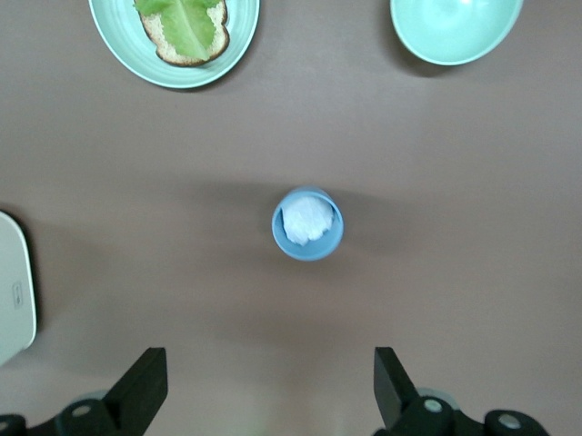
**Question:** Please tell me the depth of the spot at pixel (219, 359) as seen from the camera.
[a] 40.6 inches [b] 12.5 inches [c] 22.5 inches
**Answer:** c

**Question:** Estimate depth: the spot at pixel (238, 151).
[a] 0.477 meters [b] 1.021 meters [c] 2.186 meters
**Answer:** a

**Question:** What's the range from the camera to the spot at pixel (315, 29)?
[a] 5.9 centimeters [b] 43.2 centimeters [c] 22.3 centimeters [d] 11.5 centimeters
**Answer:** b

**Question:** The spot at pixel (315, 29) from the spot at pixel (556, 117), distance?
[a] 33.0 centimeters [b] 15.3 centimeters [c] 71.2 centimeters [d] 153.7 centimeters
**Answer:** a

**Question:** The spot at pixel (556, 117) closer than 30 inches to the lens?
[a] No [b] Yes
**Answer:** b

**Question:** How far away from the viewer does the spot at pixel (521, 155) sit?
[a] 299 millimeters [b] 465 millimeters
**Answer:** b

